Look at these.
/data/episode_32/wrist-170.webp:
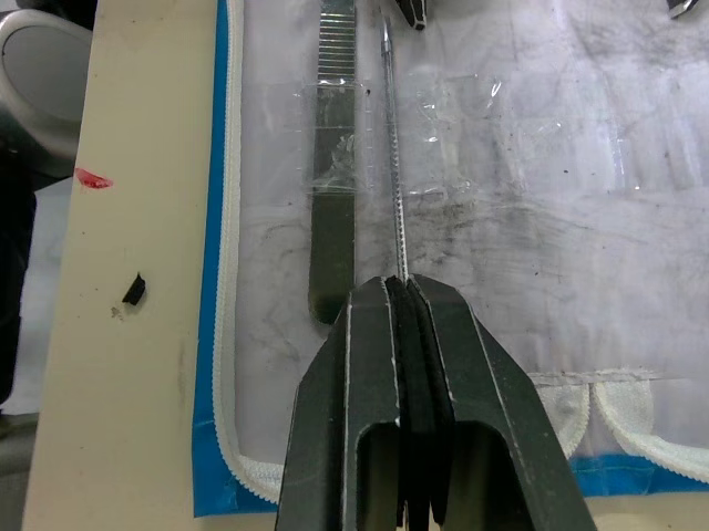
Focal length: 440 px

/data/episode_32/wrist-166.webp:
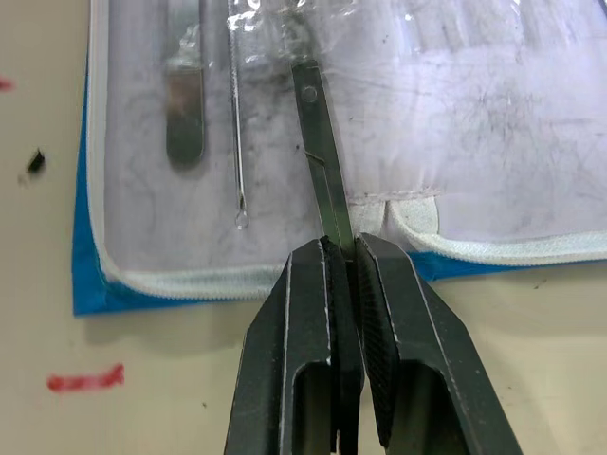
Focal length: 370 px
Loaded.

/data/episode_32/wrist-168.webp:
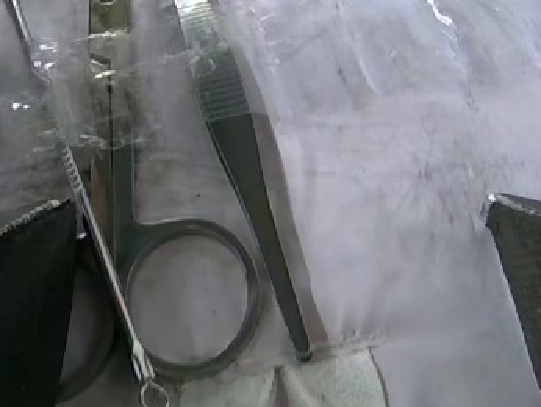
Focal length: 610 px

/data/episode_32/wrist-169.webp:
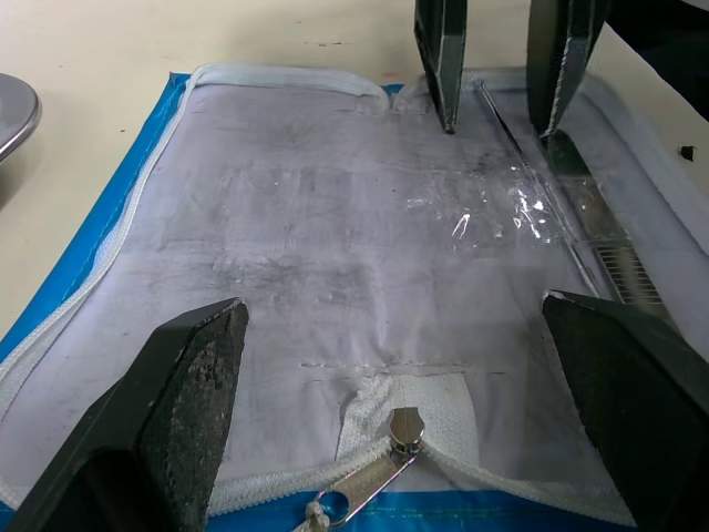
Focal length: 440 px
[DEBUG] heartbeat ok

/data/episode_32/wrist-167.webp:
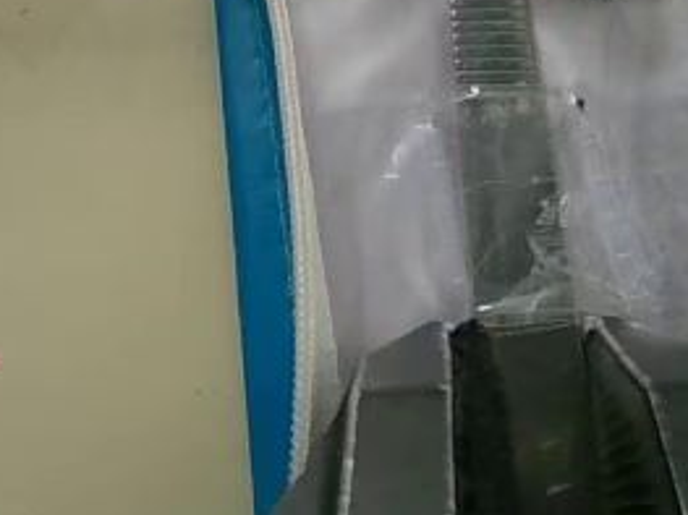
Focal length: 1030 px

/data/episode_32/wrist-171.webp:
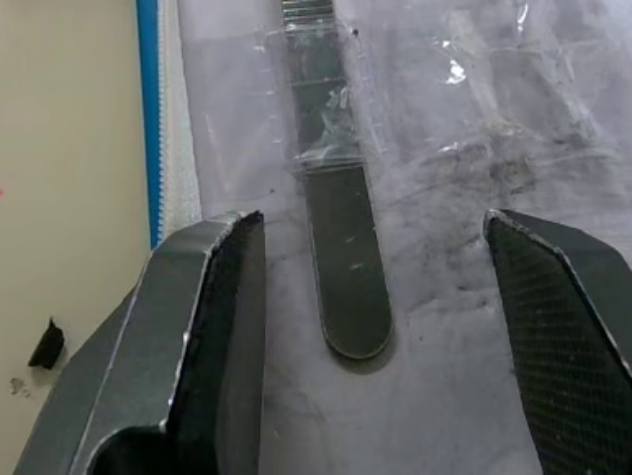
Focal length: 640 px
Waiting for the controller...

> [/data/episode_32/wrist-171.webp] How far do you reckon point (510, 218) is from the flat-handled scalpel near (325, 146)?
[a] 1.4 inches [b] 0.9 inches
a
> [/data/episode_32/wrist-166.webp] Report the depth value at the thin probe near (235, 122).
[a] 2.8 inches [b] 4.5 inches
b
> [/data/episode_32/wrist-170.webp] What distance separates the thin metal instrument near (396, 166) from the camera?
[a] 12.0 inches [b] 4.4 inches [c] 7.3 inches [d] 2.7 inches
b
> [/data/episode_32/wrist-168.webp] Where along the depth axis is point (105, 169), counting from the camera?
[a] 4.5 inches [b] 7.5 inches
a
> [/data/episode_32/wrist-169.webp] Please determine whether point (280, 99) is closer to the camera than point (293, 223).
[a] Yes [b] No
b
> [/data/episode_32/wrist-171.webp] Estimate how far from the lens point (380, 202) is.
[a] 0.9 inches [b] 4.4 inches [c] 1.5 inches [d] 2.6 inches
b
